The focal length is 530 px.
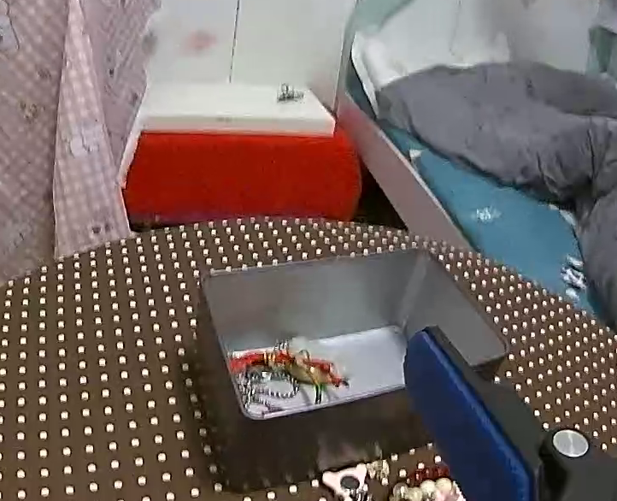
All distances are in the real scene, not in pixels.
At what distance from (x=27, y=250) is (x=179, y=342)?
2.642 ft

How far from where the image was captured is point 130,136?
4.232ft

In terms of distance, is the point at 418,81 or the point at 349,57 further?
the point at 349,57

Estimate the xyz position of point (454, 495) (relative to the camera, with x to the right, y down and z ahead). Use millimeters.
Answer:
(78, 123, 240)

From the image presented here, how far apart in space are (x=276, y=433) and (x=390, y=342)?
0.476 feet

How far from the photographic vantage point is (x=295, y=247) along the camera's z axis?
412 millimetres

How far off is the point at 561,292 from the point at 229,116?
3.190ft

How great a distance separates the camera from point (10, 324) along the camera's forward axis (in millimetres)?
287

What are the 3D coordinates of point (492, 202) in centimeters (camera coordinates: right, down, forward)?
(42.1, -9.8, 114.7)

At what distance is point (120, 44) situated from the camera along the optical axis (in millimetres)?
1162

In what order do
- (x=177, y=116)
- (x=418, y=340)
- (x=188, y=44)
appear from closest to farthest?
(x=418, y=340) < (x=177, y=116) < (x=188, y=44)

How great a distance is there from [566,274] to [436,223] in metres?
0.332

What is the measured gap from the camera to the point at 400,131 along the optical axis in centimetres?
141.0

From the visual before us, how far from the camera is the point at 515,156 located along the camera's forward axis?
120.1 cm

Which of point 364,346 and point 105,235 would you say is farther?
point 105,235

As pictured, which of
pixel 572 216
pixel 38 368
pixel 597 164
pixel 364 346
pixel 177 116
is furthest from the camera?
pixel 177 116

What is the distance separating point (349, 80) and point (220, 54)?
427 millimetres

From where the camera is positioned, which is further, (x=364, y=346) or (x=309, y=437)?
(x=364, y=346)

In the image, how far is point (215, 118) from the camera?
140.7cm

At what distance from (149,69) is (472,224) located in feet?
3.594

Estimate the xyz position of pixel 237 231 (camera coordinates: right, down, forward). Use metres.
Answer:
(-0.056, -0.015, 0.415)

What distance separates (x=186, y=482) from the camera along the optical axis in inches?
9.27

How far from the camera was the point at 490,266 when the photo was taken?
432mm
